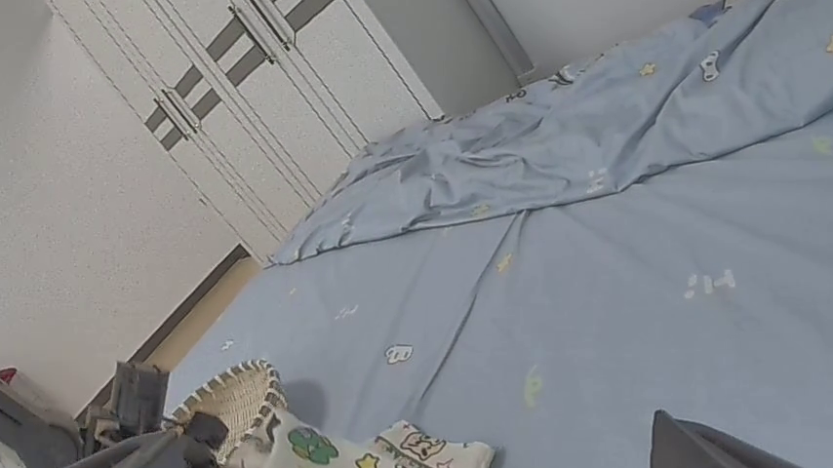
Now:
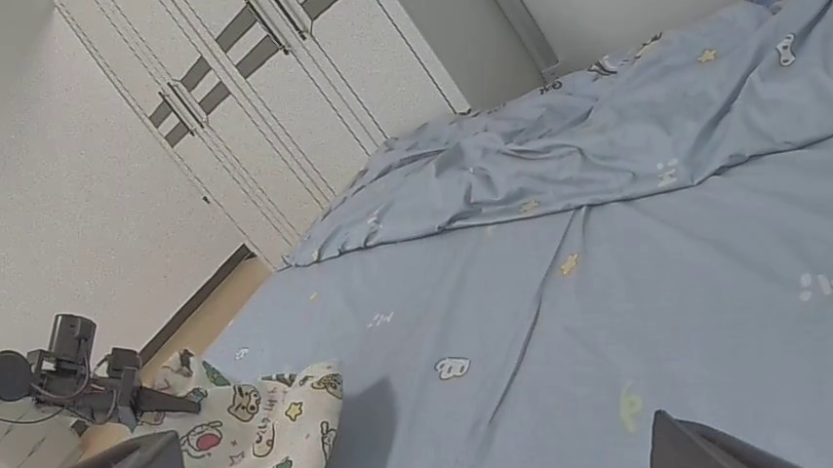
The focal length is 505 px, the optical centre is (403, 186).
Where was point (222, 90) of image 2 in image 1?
[214, 97]
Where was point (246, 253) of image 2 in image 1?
[241, 253]
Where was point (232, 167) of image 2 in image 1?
[225, 170]
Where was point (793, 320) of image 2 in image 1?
[676, 315]
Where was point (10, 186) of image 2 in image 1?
[12, 189]
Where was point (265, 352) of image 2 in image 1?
[247, 343]
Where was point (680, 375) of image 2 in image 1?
[577, 362]
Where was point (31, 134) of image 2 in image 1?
[32, 137]
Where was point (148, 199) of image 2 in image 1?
[146, 200]
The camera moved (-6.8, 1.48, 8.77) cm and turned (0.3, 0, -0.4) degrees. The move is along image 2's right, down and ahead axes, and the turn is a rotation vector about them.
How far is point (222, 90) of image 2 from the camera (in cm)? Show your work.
In image 1: (214, 97)
Lens distortion: too large to triangulate
Estimated depth: about 187.1 cm
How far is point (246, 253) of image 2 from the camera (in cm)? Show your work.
In image 1: (241, 253)
Lens distortion: small
Without the rotation = (241, 253) rotated by (-0.3, 0, 0.4) degrees = (240, 255)
Parallax in x = 240 - 246 = -6 px, too small to triangulate
Estimated depth: about 395.3 cm
